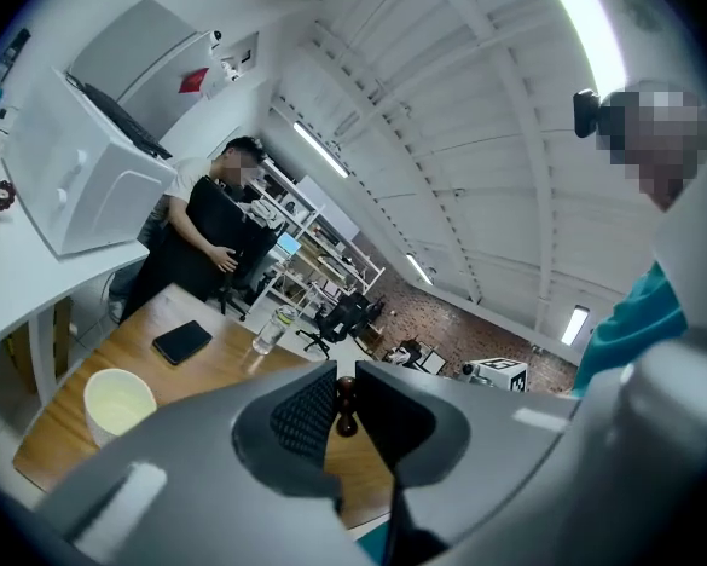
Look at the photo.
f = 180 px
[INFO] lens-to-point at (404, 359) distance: 3.34 metres.
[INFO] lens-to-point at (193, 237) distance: 0.67 metres.
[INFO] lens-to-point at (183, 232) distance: 0.63 metres.
